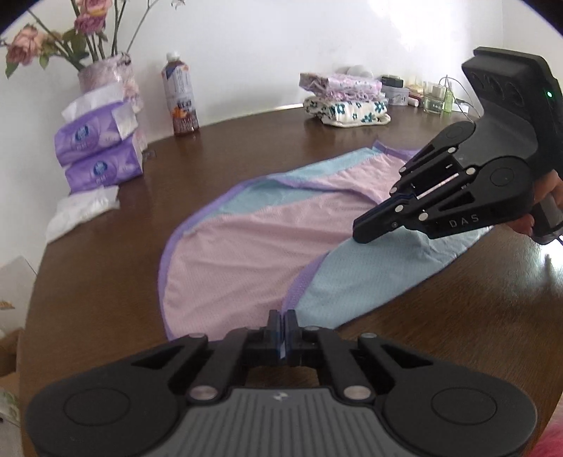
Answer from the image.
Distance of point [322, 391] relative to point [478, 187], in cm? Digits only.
15.2
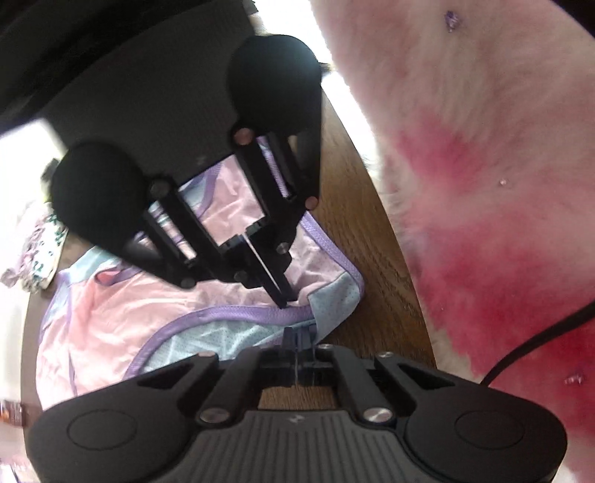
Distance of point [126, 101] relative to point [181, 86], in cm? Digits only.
2.1
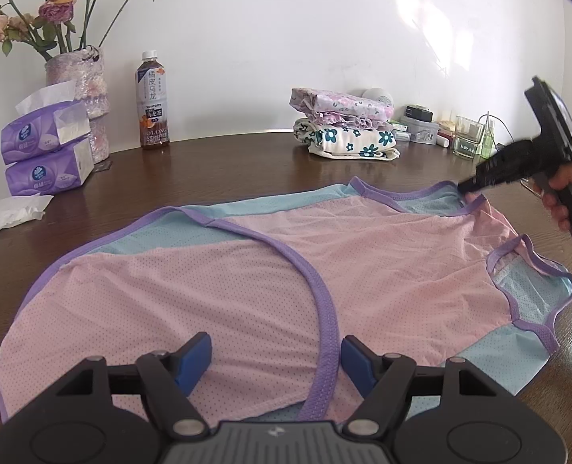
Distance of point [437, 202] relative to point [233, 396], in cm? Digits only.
34.4
